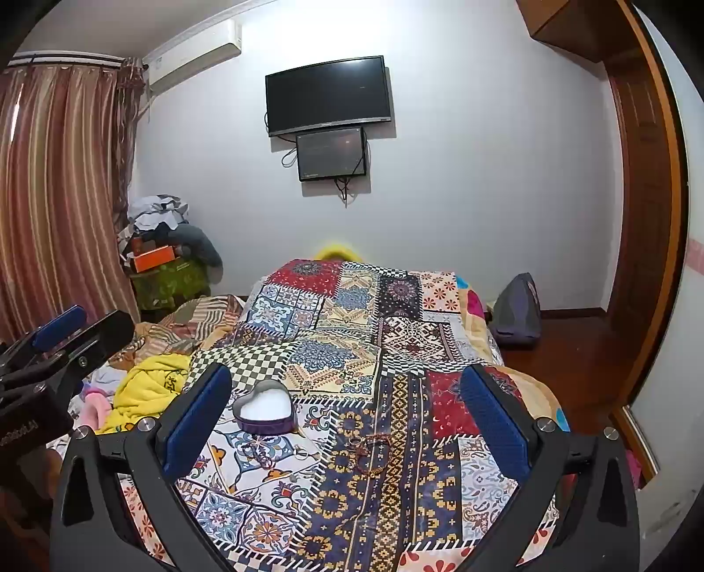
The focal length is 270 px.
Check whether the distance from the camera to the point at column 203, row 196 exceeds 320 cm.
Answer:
No.
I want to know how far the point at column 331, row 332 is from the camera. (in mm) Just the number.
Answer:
712
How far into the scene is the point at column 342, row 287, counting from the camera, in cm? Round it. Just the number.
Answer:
93
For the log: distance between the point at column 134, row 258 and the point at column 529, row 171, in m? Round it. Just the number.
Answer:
2.51
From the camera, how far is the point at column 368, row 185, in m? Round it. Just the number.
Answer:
1.50
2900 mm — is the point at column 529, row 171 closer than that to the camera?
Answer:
Yes.
